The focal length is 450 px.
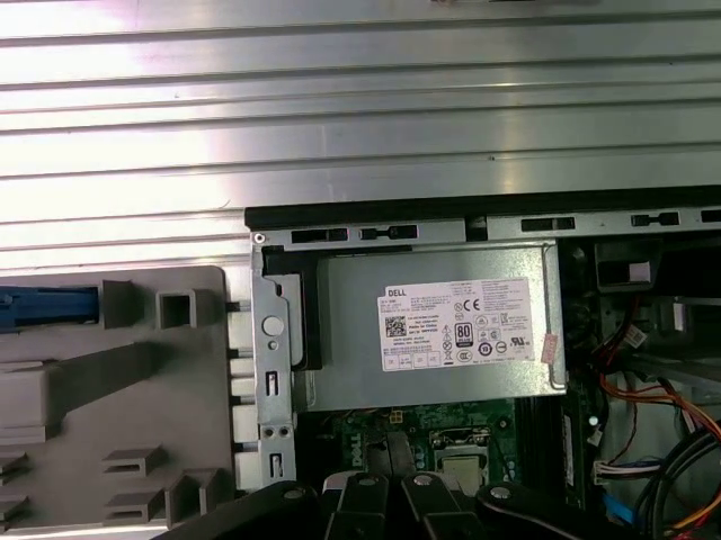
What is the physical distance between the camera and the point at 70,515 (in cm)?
36.2

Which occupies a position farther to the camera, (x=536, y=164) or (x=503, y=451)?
(x=536, y=164)

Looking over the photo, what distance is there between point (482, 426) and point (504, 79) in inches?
11.80

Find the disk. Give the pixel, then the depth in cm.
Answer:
[45,305], 28.0 cm

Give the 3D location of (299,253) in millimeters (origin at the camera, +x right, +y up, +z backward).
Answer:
(-30, 10, -213)

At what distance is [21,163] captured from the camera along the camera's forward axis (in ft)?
1.25

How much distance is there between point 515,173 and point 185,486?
1.236 ft

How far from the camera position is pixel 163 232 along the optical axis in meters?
0.38

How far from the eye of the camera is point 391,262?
0.22 m

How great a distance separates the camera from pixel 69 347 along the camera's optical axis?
368 mm

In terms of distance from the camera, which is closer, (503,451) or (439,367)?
(439,367)

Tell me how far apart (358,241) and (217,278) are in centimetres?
20.2

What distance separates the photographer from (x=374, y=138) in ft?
1.27

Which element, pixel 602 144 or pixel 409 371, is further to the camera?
pixel 602 144

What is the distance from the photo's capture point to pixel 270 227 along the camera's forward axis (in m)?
0.21

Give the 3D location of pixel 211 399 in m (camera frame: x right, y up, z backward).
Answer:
(-0.125, -0.104, -0.371)

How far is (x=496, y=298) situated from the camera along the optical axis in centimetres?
22.4

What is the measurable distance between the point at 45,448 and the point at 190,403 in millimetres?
125
